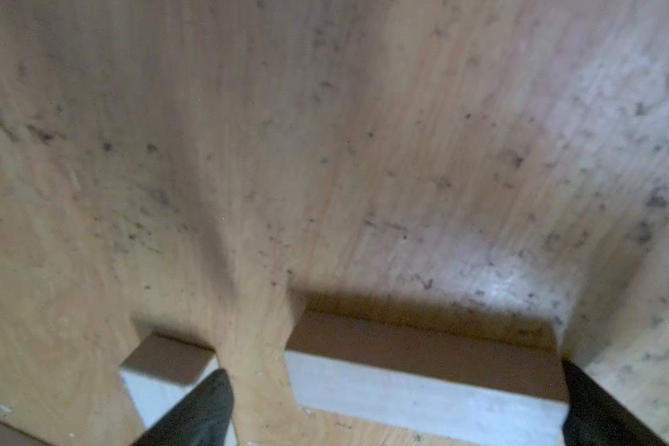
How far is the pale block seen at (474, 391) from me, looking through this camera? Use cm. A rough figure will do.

roughly 8 centimetres

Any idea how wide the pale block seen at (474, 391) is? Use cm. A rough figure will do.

roughly 3 centimetres

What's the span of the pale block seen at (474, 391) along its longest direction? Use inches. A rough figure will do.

roughly 3 inches

